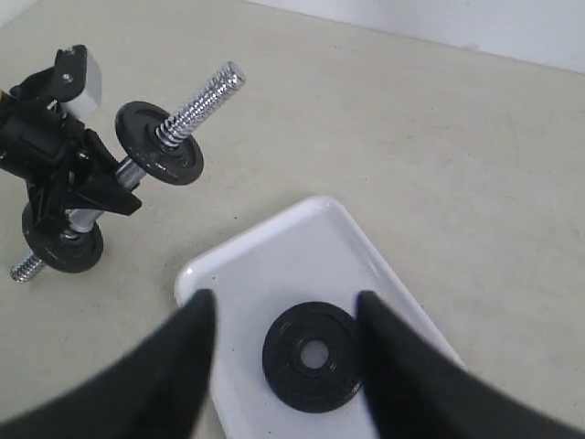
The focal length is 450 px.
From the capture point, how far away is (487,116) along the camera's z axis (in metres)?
0.53

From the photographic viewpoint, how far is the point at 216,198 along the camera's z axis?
1.757ft

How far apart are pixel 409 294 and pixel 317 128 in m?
0.25

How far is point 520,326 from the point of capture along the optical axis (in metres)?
0.39

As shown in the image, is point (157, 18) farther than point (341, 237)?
Yes

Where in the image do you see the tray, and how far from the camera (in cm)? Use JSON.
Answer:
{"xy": [275, 257], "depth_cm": 47.3}

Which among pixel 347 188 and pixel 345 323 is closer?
pixel 345 323

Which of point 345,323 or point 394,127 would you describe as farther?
point 394,127

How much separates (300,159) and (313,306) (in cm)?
19.7

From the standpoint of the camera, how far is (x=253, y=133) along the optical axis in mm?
589

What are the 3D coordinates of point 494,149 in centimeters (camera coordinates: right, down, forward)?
(22.4, -5.7, 50.1)

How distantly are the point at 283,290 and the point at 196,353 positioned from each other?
363 mm

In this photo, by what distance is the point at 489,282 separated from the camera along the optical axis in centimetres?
41.5

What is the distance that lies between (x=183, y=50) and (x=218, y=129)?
8.09 inches

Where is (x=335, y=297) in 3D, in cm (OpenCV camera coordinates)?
(4.3, 9.3, 43.4)

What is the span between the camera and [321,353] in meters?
0.40

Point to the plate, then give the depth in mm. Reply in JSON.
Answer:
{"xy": [312, 355], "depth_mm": 404}

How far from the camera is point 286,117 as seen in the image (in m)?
0.59

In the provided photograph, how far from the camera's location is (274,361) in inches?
15.58
